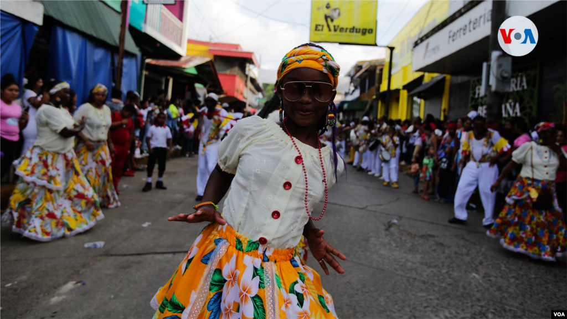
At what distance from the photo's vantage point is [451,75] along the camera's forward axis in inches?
537

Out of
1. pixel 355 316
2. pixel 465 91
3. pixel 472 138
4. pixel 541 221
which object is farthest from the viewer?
pixel 465 91

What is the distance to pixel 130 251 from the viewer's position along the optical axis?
3799mm

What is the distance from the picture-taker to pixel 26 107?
5.70 m

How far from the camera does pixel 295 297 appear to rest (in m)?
1.41

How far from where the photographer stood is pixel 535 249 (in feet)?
14.3

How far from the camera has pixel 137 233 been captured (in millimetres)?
4398

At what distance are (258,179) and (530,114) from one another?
9.52 m

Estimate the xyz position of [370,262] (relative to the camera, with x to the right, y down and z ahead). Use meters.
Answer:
(0.93, 1.11, 3.97)

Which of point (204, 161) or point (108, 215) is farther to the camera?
point (204, 161)

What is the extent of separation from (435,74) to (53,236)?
1498 centimetres

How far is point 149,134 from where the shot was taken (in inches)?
288

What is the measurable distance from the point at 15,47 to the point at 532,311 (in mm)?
7696

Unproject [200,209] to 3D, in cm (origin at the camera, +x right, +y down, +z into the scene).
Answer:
(-33, 20, 149)

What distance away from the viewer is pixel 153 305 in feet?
5.33

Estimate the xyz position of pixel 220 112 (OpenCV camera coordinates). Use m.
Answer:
(-1.08, -0.81, 6.34)

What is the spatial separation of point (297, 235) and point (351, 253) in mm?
2831

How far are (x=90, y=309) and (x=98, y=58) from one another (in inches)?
294

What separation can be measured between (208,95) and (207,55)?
82.0ft

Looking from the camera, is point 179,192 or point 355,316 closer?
point 355,316

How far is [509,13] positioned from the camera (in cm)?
700

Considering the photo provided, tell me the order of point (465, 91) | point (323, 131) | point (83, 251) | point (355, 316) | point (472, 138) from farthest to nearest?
point (465, 91) > point (472, 138) > point (83, 251) > point (355, 316) > point (323, 131)
